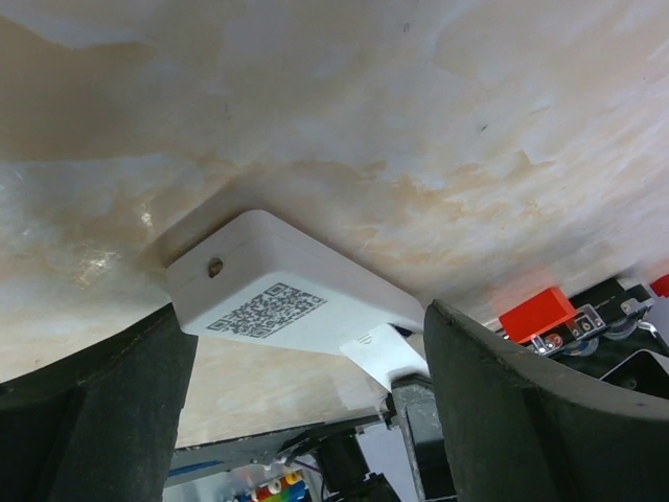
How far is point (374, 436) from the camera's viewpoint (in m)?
0.911

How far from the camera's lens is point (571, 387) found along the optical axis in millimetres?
80

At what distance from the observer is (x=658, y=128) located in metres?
0.181

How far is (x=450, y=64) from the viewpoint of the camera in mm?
102

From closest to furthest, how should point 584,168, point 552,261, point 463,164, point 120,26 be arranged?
point 120,26 → point 463,164 → point 584,168 → point 552,261

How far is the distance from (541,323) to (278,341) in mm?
294

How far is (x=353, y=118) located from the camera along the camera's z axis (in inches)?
4.12

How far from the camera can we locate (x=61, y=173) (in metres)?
0.083

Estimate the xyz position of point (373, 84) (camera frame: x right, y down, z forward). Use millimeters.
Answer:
(8, -36, 98)

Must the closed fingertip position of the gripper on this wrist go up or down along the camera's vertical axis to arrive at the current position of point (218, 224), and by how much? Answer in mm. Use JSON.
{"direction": "up", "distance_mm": 26}

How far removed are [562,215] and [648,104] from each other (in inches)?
2.97

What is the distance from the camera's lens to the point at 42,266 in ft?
0.339

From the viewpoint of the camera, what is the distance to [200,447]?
0.370 m

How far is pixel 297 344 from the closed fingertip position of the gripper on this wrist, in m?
0.018

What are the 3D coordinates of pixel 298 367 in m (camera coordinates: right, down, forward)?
(-0.023, 0.072, 0.277)

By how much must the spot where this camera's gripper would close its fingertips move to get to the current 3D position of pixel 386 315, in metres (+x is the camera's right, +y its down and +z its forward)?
(0.029, 0.005, 0.024)

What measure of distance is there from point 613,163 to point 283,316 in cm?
15.5

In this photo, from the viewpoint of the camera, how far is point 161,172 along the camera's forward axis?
0.308 feet

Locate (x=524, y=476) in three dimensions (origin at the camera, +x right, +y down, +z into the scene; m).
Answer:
(0.033, 0.039, 0.080)

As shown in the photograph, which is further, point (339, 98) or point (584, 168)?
point (584, 168)

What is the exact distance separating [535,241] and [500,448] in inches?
6.98

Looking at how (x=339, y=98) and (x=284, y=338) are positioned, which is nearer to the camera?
(x=339, y=98)

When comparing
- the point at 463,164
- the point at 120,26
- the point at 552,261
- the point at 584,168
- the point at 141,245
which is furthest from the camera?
the point at 552,261

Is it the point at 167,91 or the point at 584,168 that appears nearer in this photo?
the point at 167,91

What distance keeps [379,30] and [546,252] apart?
224 millimetres

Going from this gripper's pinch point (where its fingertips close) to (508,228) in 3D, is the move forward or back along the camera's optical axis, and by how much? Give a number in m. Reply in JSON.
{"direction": "forward", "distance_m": 0.061}
